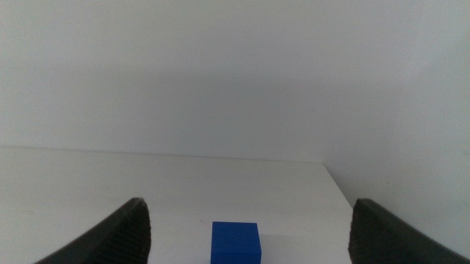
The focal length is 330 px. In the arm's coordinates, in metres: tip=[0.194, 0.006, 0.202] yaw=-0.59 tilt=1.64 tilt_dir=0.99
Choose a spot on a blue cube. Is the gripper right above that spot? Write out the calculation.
Blue cube: pixel (236, 249)
Going straight down, the gripper lands: below the image
Error right in the image ≈ 0.006 m
Error up in the image ≈ 0.178 m
Image right, in the arm's axes = (cos(yaw), sin(yaw)) = (cos(-0.59), sin(-0.59)) = (0.831, -0.556)
Image up, in the arm's axes = (-sin(yaw), cos(yaw)) = (0.556, 0.831)
Move = error right × image right + error up × image up = 0.006 × (0.831, -0.556) + 0.178 × (0.556, 0.831) = (0.104, 0.145) m
Goal = tip + move = (0.194, 0.006) + (0.104, 0.145) = (0.298, 0.151) m
Length of the move = √(0.104² + 0.145²) = 0.178 m
Lined up (within 0.02 m)? 0.178 ≥ 0.02, so no
